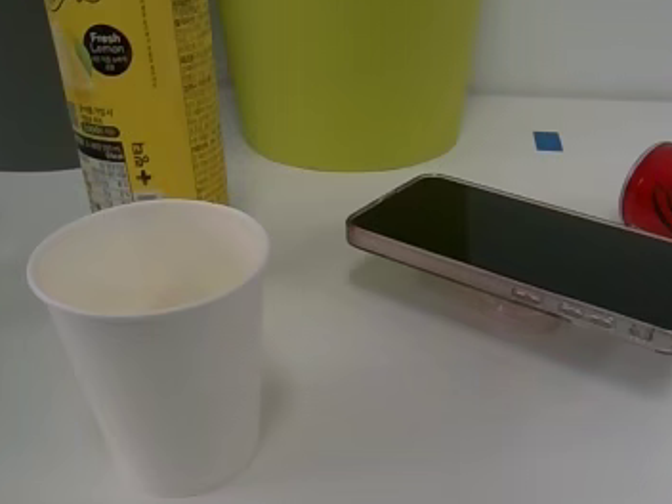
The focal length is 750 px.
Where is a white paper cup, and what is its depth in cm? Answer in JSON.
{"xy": [163, 329], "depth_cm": 20.5}
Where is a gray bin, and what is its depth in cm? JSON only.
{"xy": [8, 96], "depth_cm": 44.0}
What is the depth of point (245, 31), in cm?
45.4
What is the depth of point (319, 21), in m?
0.432
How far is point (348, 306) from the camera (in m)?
0.357
